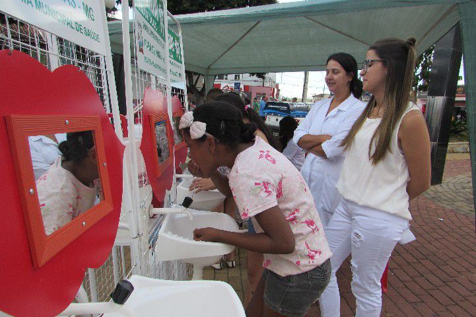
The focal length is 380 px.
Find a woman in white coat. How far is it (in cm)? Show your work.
Position in the image: (330, 132)
Edge pixels: (325, 228), (344, 53)
Apparent size = sqrt((344 - 325)^2 + (228 - 53)^2) = 176 px
Real size: about 106.8 cm
Distance = focal length * real size / apparent size = 380 * 106.8 / 176 = 230.6 cm
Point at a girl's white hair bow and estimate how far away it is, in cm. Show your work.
Position in the image: (193, 125)
Edge pixels: (181, 116), (204, 135)
Apparent size = sqrt((204 - 181)^2 + (135 - 116)^2) = 30 px
Real size: about 10.3 cm
Distance = focal length * real size / apparent size = 380 * 10.3 / 30 = 130.5 cm
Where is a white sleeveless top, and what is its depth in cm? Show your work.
Position in the image: (377, 176)
Edge pixels: (368, 119), (381, 210)
Apparent size = sqrt((381 - 368)^2 + (210 - 119)^2) = 92 px
Real size: about 41.3 cm
Distance = focal length * real size / apparent size = 380 * 41.3 / 92 = 170.6 cm
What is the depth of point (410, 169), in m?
1.644
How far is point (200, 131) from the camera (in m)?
1.321
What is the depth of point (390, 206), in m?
1.652
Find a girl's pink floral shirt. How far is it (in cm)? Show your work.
Position in the image: (286, 193)
Edge pixels: (248, 148), (313, 267)
Apparent size = sqrt((313 - 248)^2 + (267 - 148)^2) = 136 px
Real size: about 49.3 cm
Distance = focal length * real size / apparent size = 380 * 49.3 / 136 = 137.8 cm
